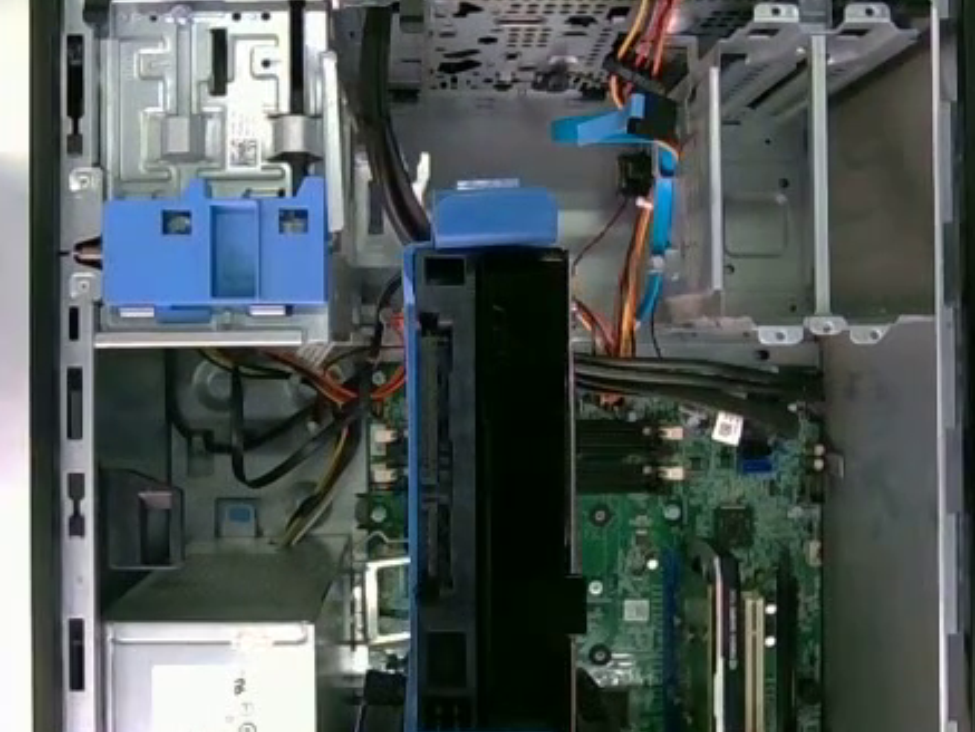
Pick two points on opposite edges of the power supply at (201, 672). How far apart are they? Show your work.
Actual size: about 7.9 cm
Edge pixels: (104, 666), (315, 679)
Size in pixels = sqrt((315 - 104)^2 + (679 - 666)^2) = 211 px
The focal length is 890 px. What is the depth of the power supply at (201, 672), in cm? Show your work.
Depth = focal length * actual size / size in pixels = 890 * 7.9 / 211 = 33.3 cm
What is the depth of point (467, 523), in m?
0.132
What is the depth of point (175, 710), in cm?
32.9
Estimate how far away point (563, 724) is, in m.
0.130
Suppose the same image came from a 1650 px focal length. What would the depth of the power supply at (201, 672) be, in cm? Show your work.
Depth = focal length * actual size / size in pixels = 1650 * 7.9 / 211 = 61.8 cm
